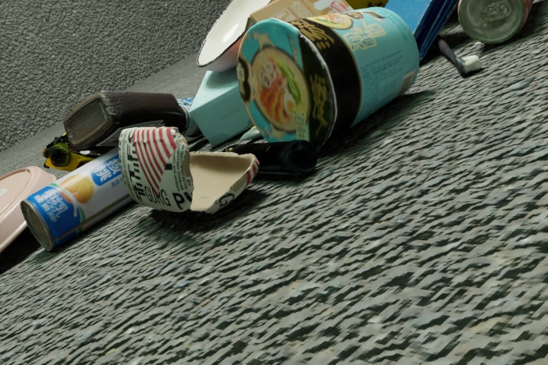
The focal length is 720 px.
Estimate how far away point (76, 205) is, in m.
0.65
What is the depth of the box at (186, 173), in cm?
55.8
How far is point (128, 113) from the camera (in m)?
0.74
